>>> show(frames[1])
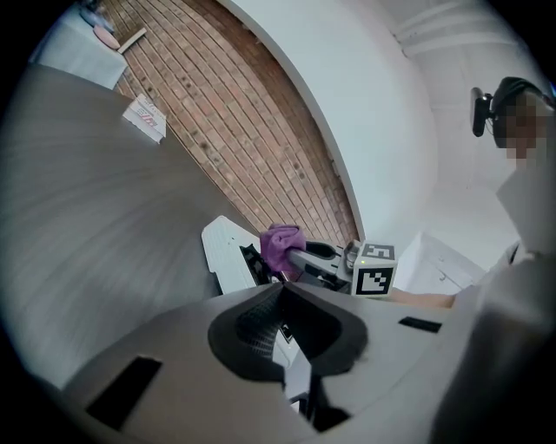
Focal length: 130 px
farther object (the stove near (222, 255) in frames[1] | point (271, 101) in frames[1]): point (271, 101) in frames[1]
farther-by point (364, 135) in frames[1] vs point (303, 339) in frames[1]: 0.561 m
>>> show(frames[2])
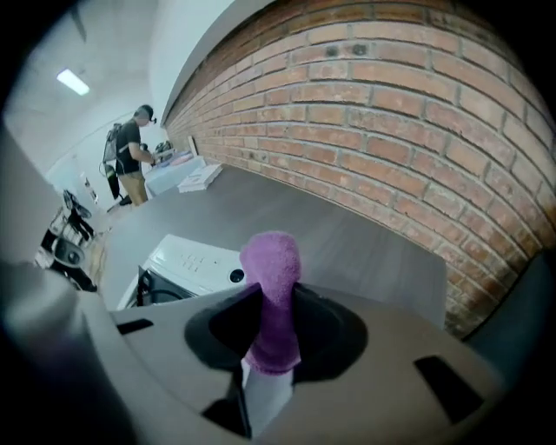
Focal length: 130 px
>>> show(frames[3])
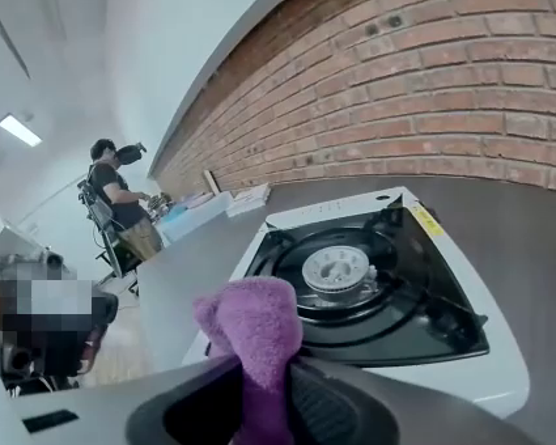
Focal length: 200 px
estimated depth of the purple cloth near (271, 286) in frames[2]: 0.092 m
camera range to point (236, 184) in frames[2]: 0.587 m
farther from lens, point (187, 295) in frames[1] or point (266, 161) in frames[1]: point (266, 161) in frames[1]
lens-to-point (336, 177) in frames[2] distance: 0.378 m
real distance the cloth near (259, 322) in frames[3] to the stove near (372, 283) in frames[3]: 0.114 m
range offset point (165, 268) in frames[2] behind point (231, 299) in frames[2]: 0.115 m
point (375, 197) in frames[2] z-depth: 0.315 m
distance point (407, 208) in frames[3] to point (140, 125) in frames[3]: 2.832 m
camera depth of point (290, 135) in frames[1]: 0.678 m
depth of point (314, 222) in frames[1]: 0.966 m
